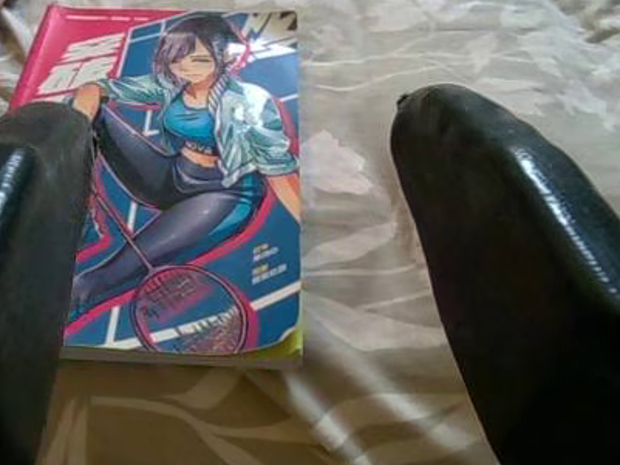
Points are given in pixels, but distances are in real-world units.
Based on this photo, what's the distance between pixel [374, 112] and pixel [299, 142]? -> 59 millimeters.
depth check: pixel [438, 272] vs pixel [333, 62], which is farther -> Pixel [333, 62].
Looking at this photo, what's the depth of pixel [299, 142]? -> 305 millimeters.
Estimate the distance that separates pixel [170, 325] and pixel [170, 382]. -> 26 millimeters.
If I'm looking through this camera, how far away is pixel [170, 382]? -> 253 millimeters.
